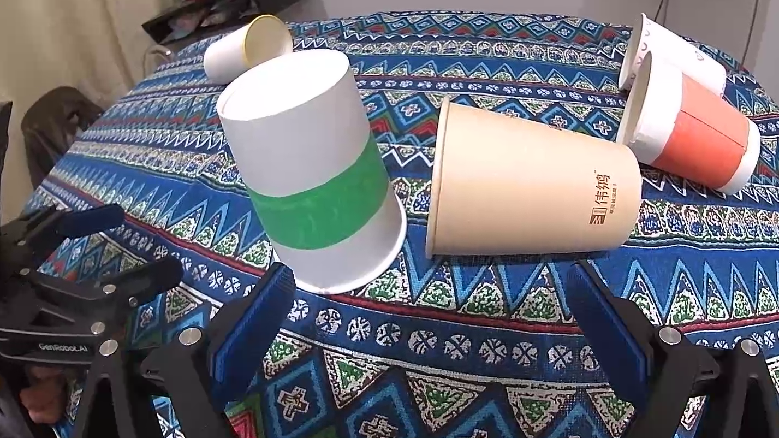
If the brown paper cup seen at column 515, row 185 stays put and the orange-white cup seen at column 679, row 129 is nudged sideways toward it, is the orange-white cup seen at column 679, row 129 nudged left or right? Format: JSON Answer: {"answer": "left"}
Tap the brown paper cup seen at column 515, row 185 on its side nearest the orange-white cup seen at column 679, row 129. Does it scoot left or right as the camera sees it? Format: JSON Answer: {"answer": "left"}
